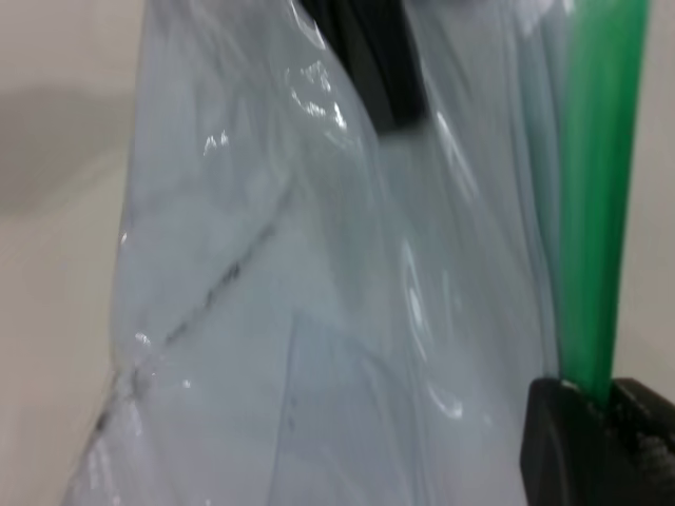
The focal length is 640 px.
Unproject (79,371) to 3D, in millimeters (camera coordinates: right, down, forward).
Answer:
(-128, 57, 327)

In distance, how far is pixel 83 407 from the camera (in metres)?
0.319

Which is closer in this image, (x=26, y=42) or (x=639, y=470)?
(x=639, y=470)

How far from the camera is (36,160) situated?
0.396m

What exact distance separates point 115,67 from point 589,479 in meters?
0.398

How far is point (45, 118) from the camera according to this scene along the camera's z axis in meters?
0.410

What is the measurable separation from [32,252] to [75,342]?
0.066 m

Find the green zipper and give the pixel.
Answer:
(596, 211)

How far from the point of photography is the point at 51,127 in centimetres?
40.6

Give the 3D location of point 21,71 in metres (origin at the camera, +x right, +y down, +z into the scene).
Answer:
(-0.208, -0.126, 0.435)

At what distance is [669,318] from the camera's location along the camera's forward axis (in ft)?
0.896

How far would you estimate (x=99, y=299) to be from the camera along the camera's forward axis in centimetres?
34.3

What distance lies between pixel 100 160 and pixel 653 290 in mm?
304

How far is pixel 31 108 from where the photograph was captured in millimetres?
417

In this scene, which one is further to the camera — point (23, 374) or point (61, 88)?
point (61, 88)

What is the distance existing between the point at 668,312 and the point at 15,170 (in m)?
0.365

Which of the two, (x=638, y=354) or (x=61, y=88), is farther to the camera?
(x=61, y=88)

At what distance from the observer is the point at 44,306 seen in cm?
34.7
